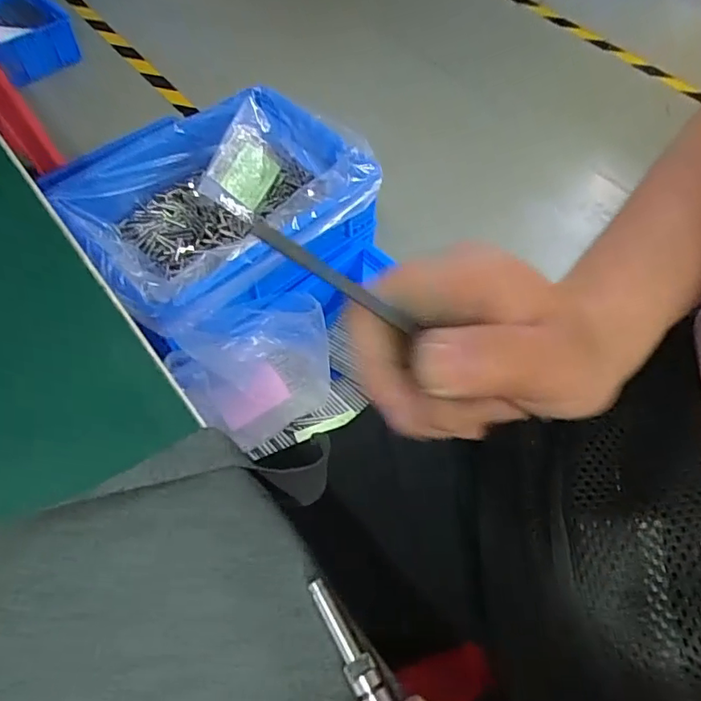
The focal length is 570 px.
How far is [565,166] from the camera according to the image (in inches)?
68.40

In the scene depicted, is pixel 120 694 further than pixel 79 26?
No

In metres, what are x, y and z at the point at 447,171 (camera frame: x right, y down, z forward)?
(0.346, -0.639, 2.026)

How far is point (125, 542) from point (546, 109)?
70.69 inches

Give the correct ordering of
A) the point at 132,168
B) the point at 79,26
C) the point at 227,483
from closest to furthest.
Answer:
the point at 227,483 → the point at 132,168 → the point at 79,26

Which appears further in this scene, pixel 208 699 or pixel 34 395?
pixel 34 395

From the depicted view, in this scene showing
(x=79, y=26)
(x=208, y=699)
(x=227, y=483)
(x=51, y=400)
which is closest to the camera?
(x=208, y=699)

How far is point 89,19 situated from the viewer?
1.341 metres

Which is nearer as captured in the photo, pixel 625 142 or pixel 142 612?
pixel 142 612

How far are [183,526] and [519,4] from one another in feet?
6.256

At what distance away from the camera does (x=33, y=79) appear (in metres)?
1.283

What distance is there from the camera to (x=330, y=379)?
853 millimetres

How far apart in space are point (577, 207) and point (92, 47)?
1.447 meters

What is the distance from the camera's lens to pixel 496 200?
6.420 ft

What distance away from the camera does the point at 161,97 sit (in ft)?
4.254

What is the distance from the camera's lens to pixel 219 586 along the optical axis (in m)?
0.144

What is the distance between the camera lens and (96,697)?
0.132 m

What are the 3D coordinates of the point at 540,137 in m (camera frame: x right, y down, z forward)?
(0.575, -0.643, 1.714)

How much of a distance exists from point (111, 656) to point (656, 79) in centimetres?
186.4

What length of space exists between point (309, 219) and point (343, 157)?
13.4 cm

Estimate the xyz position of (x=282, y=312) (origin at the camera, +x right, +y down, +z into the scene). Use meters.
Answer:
(-0.095, -0.053, 0.791)

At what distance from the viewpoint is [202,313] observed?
2.381 feet

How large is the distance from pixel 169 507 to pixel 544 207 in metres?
1.886
